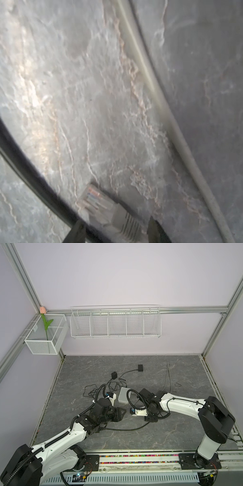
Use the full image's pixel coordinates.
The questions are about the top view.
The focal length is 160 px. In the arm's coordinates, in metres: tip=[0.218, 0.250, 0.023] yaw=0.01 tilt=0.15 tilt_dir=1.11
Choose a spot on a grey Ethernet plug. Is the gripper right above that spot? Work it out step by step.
Grey Ethernet plug: pixel (100, 206)
Spot straight below the gripper: (114, 226)
Offset right in the picture ≈ -0.008 m
Offset up in the picture ≈ 0.010 m
Picture right, in the arm's axes = (cos(yaw), sin(yaw)) = (cos(0.01), sin(0.01)) = (1.000, 0.010)
Picture up, in the arm's axes = (-sin(yaw), cos(yaw)) = (-0.010, 1.000)
Move = offset right × picture right + offset up × picture up = -0.008 × (1.000, 0.010) + 0.010 × (-0.010, 1.000) = (-0.008, 0.010) m
Target = tip + move = (0.218, 0.250) + (-0.008, 0.010) = (0.210, 0.260) m
Distance to move = √((-0.008)² + 0.010²) = 0.013 m
Lined up (within 0.02 m)? 0.013 < 0.02, so yes
